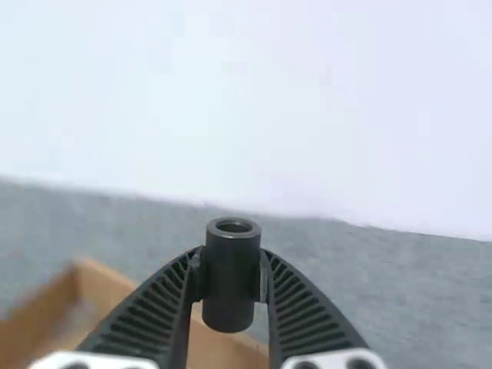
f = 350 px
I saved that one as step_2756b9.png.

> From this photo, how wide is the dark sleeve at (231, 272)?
1.9 centimeters
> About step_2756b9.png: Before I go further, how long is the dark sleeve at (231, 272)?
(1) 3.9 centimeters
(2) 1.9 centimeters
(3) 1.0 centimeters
(1)
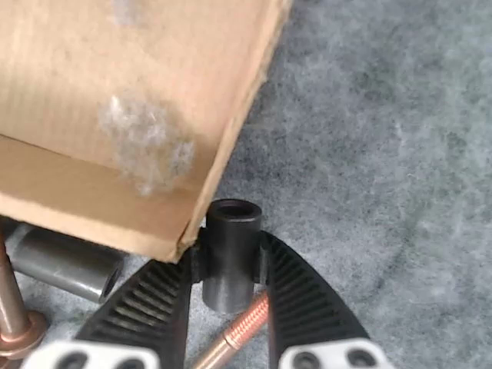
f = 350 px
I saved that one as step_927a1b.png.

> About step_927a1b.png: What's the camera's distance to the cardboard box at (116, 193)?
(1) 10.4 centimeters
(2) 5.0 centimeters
(1)
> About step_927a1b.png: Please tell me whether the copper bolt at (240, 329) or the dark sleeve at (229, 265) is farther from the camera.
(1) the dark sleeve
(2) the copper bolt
(2)
